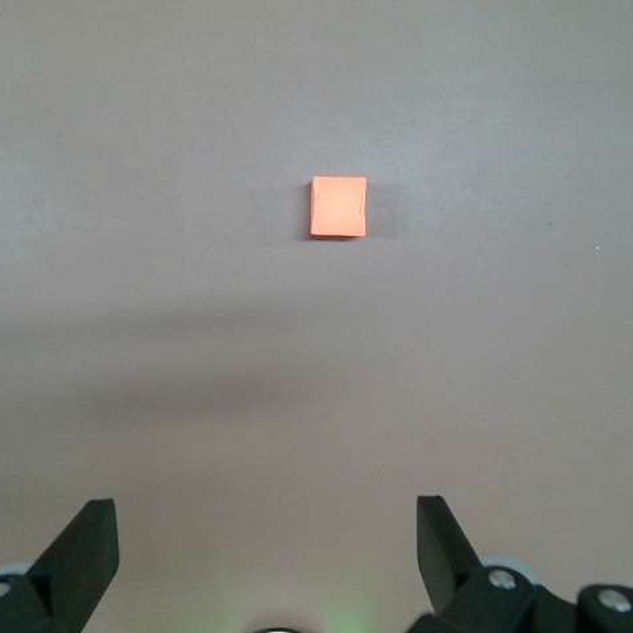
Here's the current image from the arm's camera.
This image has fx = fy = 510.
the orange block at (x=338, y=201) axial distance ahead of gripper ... 42 cm
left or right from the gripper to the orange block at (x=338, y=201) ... right
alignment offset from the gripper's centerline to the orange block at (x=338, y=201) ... right by 6 cm / up by 14 cm
